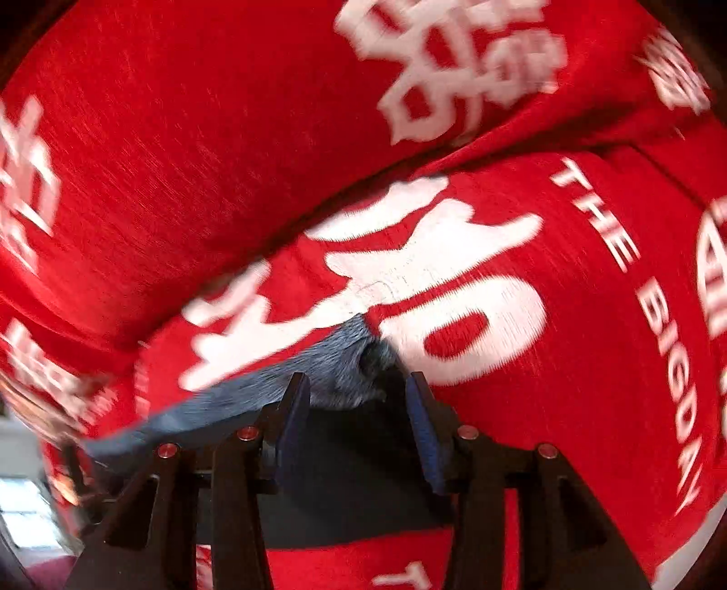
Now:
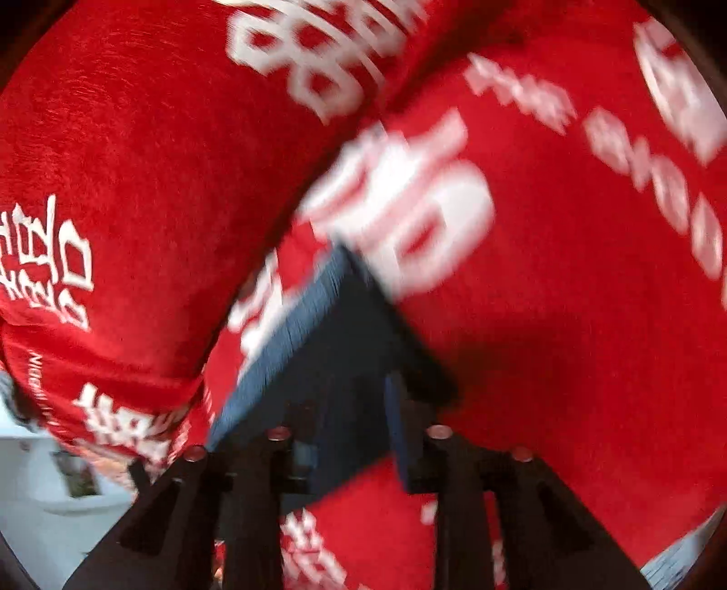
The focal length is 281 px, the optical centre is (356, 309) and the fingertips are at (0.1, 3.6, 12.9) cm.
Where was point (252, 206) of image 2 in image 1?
[266, 206]
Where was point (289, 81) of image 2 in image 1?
[387, 81]
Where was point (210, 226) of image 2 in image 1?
[209, 212]
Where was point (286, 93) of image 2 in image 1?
[375, 92]
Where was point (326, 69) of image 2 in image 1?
[432, 88]
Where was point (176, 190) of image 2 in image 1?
[184, 157]
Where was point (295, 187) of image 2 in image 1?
[319, 199]
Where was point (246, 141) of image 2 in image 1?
[297, 130]
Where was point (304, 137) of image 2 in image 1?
[364, 151]
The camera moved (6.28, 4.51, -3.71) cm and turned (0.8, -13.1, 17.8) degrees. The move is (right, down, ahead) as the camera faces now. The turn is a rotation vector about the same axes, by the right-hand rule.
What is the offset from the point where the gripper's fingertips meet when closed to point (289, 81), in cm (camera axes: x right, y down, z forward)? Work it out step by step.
In image 1: (387, 81)
Lens distortion: too large to triangulate
Depth by eye ≈ 17.6 cm
Right of the camera ≈ -5.8 cm
Down from the camera ≈ -19.5 cm
Offset = (right, down, depth) − fingertips = (-5.8, -19.5, 17.6) − (0.1, 3.6, 12.9) = (-5.9, -23.1, 4.7) cm
Between the fingers? no
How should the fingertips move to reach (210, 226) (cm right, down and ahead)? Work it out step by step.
In image 1: (209, 212)
Lens distortion: large, but it mostly cancels out here
With the camera's turn undone = (209, 212) rotated by (-0.8, 13.1, -17.8) degrees = (264, 261)
Shift in x = 264 − 210 = 54 px
Pixels from centre = 264 − 356 = -92 px
Depth = (focal length × move right − pixels from centre × move ahead) / shift = (281 × 6.28 − (-92) × (-3.71)) / 54 = (1764.68 − 341.32) / 54 = 1423.36 / 54 = 26.4 cm
Right of the camera ≈ -15.9 cm
Down from the camera ≈ -8.9 cm
Offset = (right, down, depth) − fingertips = (-15.9, -8.9, 26.4) − (0.1, 3.6, 12.9) = (-16.0, -12.5, 13.5) cm
Between the fingers? no
